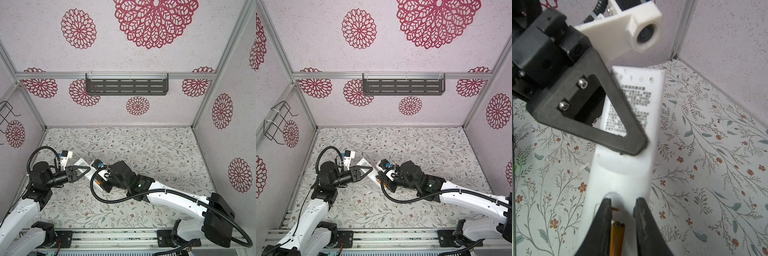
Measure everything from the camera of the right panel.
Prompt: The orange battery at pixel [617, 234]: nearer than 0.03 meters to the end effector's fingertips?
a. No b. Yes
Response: b

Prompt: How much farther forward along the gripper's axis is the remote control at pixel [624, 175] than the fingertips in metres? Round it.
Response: 0.01 meters

